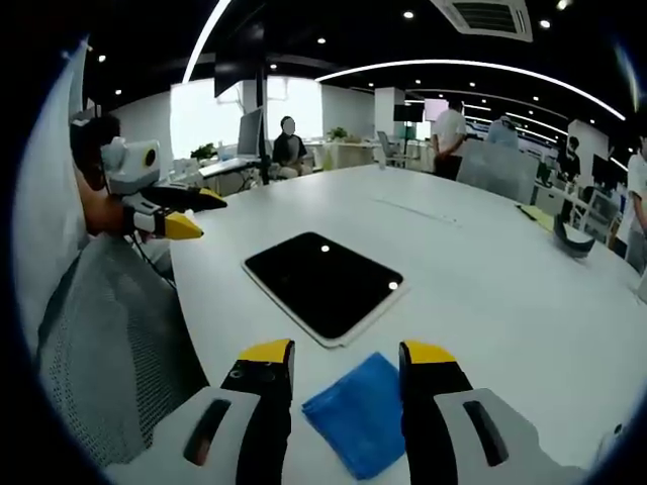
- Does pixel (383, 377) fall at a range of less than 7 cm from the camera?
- No
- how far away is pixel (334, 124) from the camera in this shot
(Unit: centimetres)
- 524.1 cm
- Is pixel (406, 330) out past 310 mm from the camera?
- No
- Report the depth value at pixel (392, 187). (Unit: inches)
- 31.1 in
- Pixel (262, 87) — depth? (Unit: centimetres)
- 77.3 cm
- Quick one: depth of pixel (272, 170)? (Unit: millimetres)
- 2633 mm
